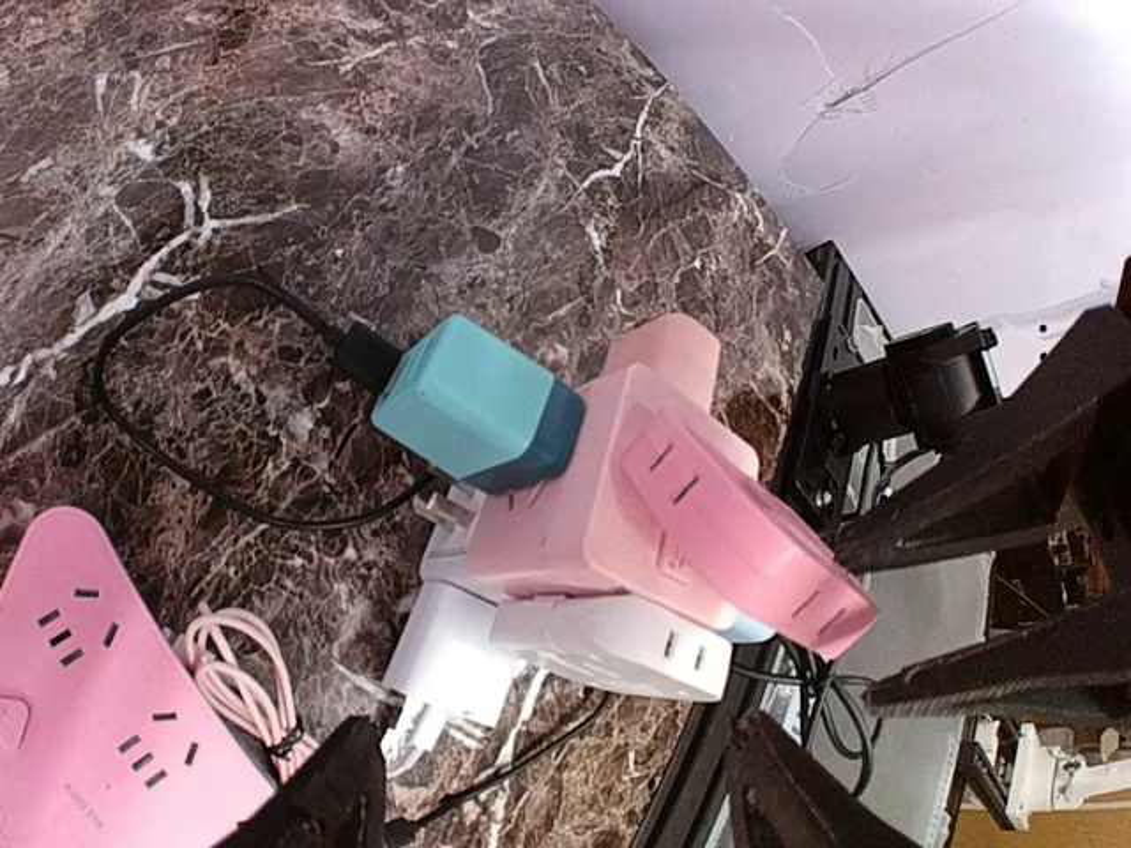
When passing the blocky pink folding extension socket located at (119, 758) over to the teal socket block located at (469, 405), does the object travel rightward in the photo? Yes
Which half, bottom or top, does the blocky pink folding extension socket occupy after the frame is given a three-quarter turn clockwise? Bottom
